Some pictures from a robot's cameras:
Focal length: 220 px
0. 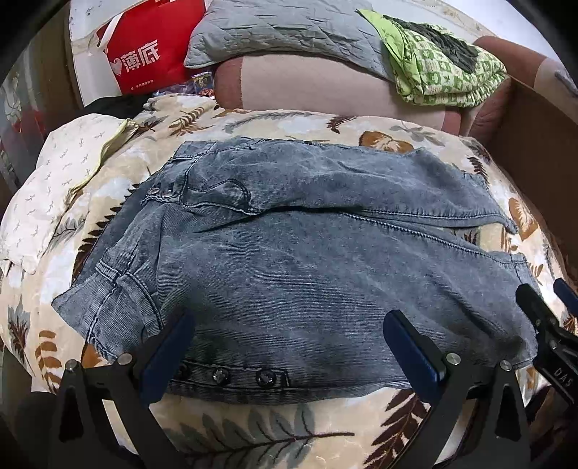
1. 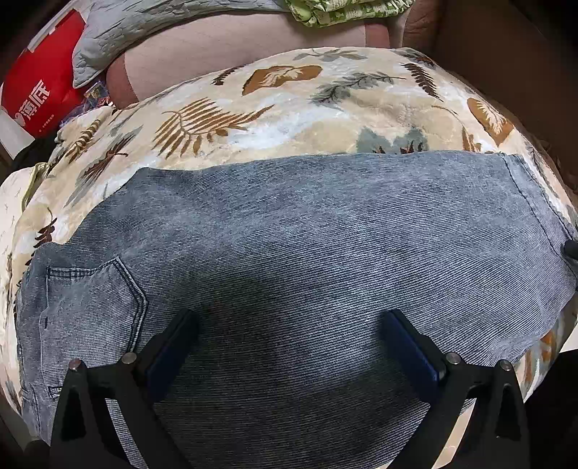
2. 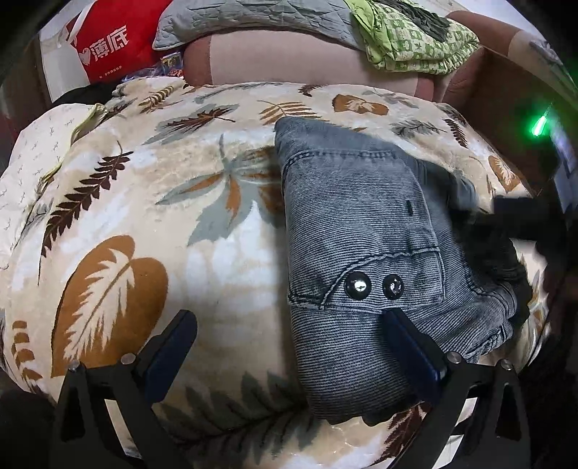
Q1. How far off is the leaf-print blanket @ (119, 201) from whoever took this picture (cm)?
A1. 17.6 centimeters

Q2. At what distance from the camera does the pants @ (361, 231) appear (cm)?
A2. 11.5 centimeters

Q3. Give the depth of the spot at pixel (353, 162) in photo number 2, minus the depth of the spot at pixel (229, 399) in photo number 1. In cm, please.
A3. 6.2 centimeters

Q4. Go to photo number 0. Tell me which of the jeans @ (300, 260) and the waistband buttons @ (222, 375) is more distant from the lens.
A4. the jeans

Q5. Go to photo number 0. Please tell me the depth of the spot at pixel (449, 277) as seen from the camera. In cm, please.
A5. 18.2 centimeters

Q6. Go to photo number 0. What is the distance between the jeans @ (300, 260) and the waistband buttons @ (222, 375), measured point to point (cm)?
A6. 11.1 centimeters

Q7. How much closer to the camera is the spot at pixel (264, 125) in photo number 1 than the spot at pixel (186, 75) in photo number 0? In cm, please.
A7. 24.6 centimeters

